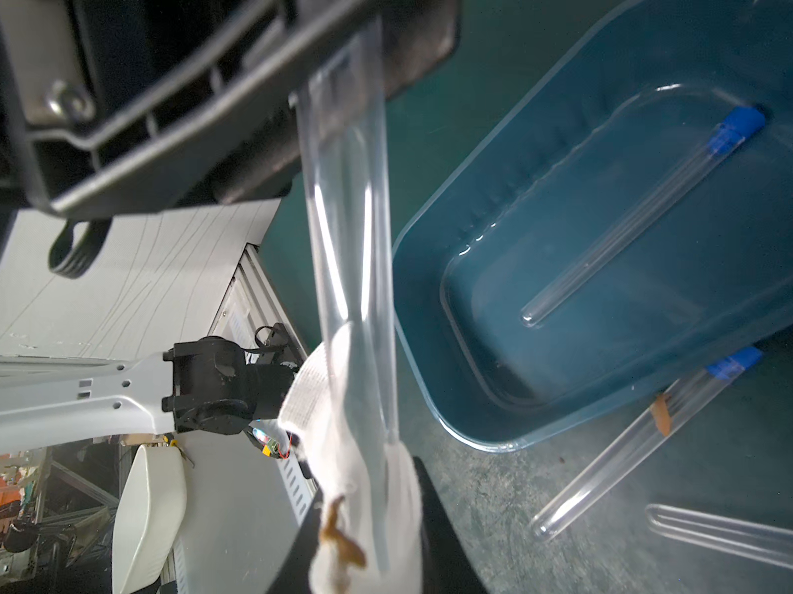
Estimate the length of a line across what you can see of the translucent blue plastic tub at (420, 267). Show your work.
Actual span ≈ 16.8 cm
Opposite edges: (558, 62), (708, 364)
Span in pixels = √((708 - 558)² + (364 - 62)²) = 337 px
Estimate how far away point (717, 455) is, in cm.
17.1
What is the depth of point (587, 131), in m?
0.235
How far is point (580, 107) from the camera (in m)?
0.219
